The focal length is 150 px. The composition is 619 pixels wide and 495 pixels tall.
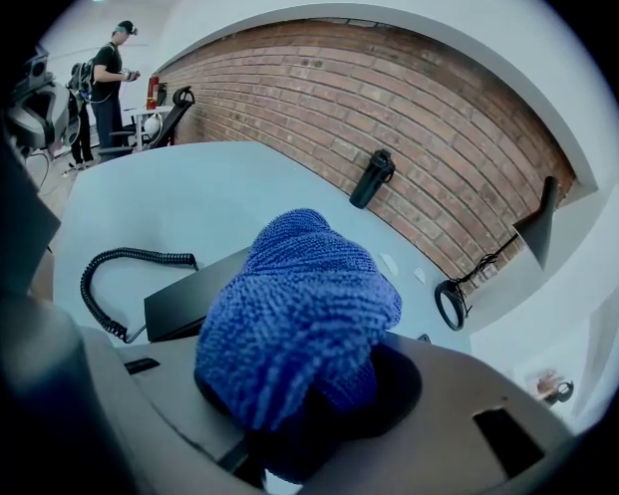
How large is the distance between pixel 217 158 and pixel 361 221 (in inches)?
19.99

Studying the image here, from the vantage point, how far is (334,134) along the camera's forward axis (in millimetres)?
495

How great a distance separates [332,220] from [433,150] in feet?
1.35

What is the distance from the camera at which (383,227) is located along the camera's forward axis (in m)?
0.50

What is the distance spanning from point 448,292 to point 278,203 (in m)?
0.58

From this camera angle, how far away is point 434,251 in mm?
477

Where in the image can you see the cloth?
(301,309)

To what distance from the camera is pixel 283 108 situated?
0.54 metres

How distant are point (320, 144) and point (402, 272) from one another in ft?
1.83

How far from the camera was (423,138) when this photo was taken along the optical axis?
34.6 centimetres

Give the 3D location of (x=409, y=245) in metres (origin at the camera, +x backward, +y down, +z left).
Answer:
(-0.491, -0.006, -0.364)

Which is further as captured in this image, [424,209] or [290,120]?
[290,120]

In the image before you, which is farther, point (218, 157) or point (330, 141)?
point (330, 141)

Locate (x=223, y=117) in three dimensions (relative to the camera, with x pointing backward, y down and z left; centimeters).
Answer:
(-74.6, -88.9, 59.0)

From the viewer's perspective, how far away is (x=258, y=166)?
45.6 cm

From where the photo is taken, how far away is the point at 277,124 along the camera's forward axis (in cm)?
59.3

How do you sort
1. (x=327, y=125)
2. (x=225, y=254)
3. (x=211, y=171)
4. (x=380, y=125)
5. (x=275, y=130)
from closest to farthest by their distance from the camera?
1. (x=225, y=254)
2. (x=211, y=171)
3. (x=380, y=125)
4. (x=327, y=125)
5. (x=275, y=130)

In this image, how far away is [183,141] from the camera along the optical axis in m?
1.19

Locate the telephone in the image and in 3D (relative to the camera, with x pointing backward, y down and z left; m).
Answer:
[189, 294], at (-0.113, 0.043, 0.109)
